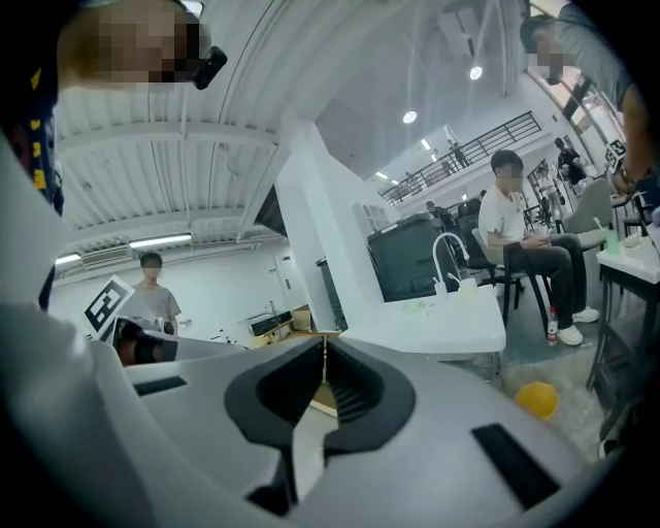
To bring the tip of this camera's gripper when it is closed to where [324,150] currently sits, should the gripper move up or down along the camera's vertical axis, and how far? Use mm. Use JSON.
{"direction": "up", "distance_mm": 1065}

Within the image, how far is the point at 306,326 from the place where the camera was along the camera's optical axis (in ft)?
6.54

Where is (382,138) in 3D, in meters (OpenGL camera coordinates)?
(1.529, 3.674, -3.781)

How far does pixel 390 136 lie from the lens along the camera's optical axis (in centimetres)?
386.1

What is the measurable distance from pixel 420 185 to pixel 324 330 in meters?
5.35

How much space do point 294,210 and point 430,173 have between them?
4.86 m

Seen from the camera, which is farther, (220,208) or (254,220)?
(254,220)

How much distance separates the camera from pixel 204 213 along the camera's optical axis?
2.38m

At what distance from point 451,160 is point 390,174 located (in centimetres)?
220.9

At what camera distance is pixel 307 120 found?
123.6 cm

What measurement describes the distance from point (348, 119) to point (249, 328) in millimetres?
4585

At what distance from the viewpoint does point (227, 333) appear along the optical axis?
1.41m

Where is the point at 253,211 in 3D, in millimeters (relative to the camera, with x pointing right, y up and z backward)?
(-1477, 972, -2732)

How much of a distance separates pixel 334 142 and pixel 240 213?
309.2 centimetres

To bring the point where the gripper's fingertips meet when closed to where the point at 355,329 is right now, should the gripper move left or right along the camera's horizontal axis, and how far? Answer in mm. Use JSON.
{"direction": "right", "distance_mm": 152}

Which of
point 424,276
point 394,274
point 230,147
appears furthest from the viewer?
point 230,147

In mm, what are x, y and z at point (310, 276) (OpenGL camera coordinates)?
(-240, -175, -1900)

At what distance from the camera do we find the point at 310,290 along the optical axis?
6.151 feet

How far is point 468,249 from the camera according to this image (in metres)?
1.48

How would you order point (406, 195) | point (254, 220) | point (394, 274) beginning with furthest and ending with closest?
point (406, 195) > point (254, 220) > point (394, 274)

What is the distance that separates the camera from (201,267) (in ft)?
11.58

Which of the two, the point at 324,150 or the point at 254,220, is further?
the point at 254,220

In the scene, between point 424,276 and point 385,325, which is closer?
point 385,325

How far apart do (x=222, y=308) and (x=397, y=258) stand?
4.34 m

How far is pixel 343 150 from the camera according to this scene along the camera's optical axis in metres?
3.95

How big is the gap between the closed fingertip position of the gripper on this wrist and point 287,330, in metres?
2.04

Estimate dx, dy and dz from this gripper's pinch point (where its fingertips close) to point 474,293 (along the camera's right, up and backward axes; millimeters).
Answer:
(694, -93, -472)
